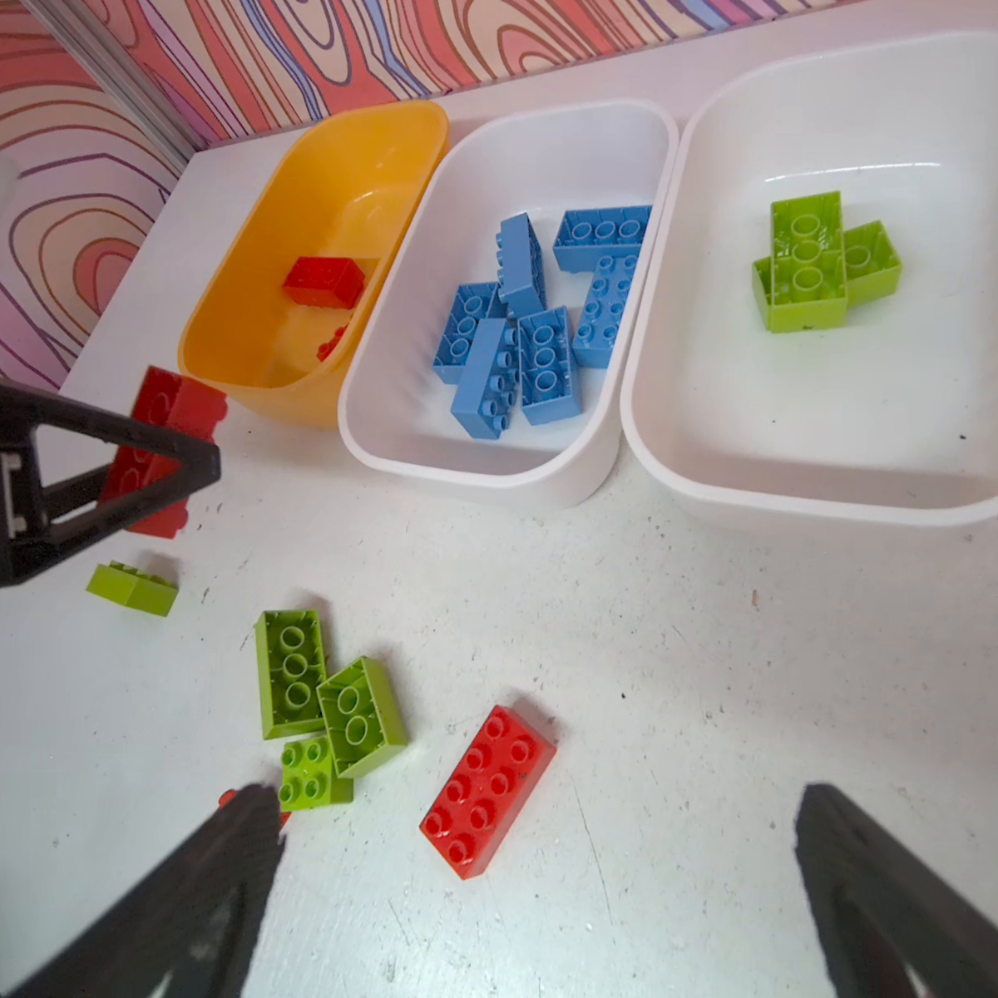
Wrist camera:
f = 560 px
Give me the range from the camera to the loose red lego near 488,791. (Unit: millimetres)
258
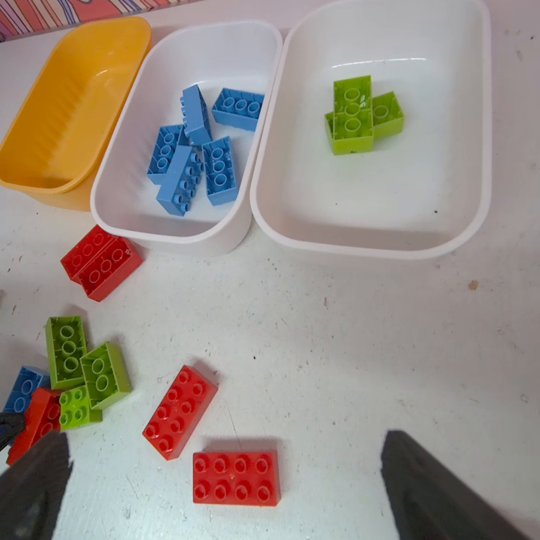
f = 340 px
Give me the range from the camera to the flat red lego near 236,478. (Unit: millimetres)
253
